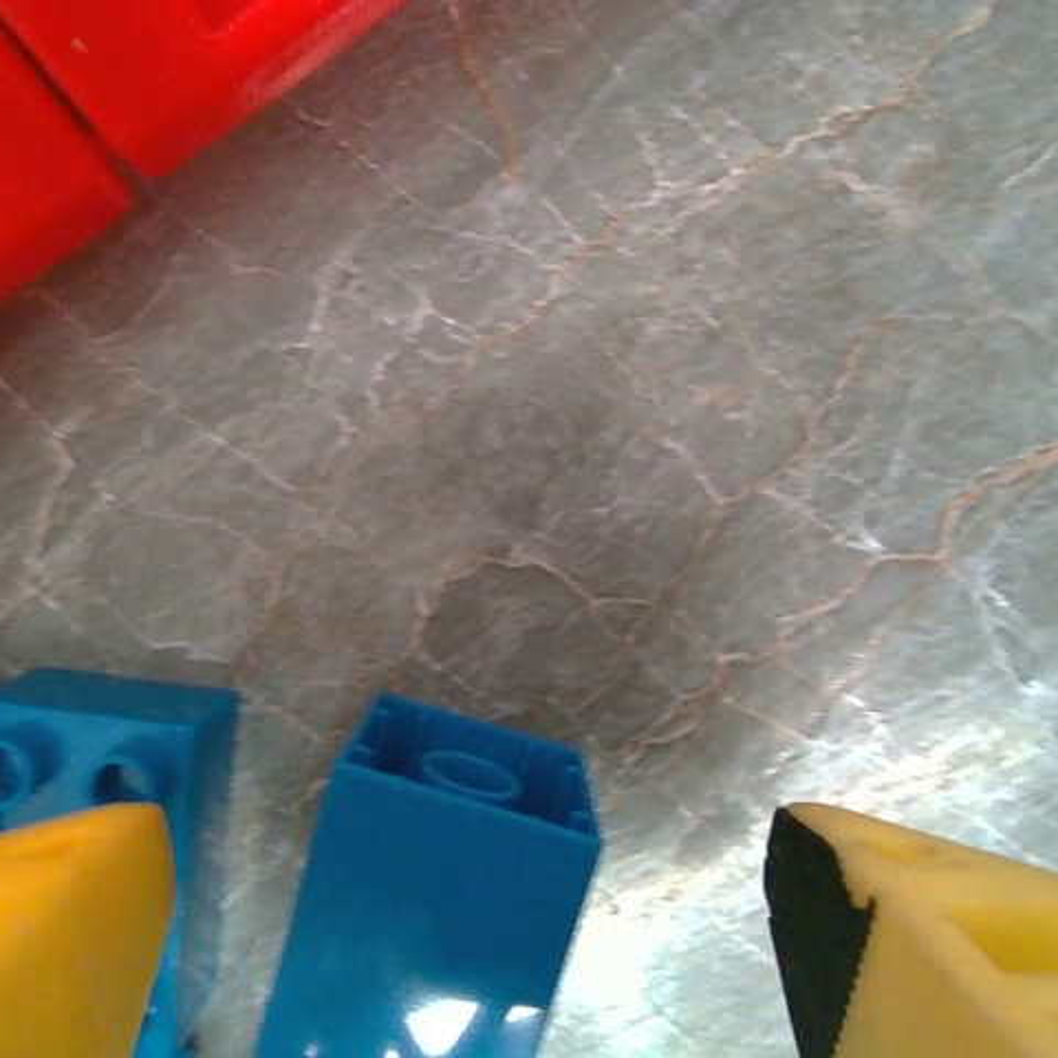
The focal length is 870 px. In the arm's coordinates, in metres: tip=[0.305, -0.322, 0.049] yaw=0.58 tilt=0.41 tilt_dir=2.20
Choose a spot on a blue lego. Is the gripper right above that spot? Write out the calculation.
Blue lego: pixel (437, 904)
Spot straight below the gripper: (458, 848)
Gap right in the image ≈ -0.002 m
Gap up in the image ≈ -0.007 m
Image right, in the arm's axes = (cos(yaw), sin(yaw)) = (cos(0.58), sin(0.58)) = (0.836, 0.548)
Image up, in the arm's axes = (-sin(yaw), cos(yaw)) = (-0.548, 0.836)
Move = gap right × image right + gap up × image up = -0.002 × (0.836, 0.548) + (-0.007) × (-0.548, 0.836) = (0.002, -0.007) m
Target = tip + move = (0.305, -0.322) + (0.002, -0.007) = (0.307, -0.329) m
Length of the move = √(0.002² + (-0.007)²) = 0.007 m
Lined up (within 0.02 m)? 0.007 < 0.02, so yes
